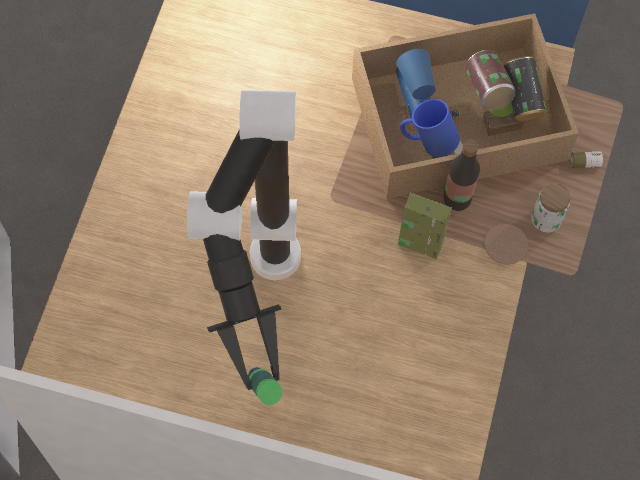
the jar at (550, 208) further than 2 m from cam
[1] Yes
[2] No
[1] Yes
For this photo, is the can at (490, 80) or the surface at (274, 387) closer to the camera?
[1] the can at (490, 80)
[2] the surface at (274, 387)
[2] the surface at (274, 387)
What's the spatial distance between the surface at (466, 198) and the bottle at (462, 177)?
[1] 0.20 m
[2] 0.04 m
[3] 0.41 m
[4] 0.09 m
[4] 0.09 m
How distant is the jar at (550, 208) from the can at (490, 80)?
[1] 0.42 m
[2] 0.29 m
[2] 0.29 m
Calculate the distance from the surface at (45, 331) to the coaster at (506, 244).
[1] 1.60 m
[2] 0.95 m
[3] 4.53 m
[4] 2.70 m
[2] 0.95 m
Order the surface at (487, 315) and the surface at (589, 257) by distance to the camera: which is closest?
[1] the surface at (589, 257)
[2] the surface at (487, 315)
[2] the surface at (487, 315)
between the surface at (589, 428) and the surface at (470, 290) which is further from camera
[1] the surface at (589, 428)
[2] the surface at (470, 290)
[1] the surface at (589, 428)
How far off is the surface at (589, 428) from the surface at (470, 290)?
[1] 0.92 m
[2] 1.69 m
[1] 0.92 m
